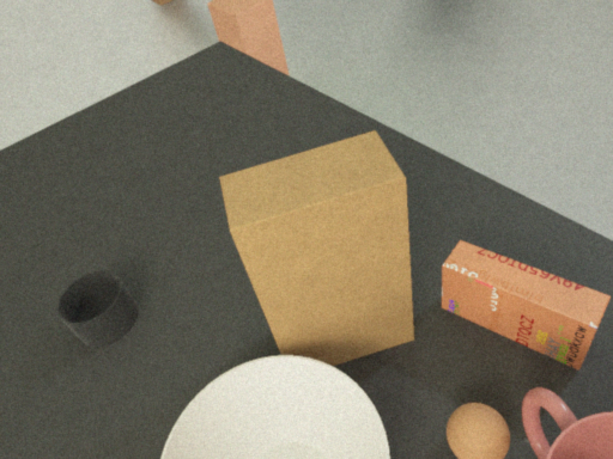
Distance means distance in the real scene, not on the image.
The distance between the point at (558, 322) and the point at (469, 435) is 0.103 m.
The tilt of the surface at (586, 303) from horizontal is 0°.
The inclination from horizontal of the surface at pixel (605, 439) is 89°.
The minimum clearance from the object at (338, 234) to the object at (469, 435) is 0.072 m.
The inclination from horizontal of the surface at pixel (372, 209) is 90°.
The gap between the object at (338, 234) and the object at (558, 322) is 0.034 m.
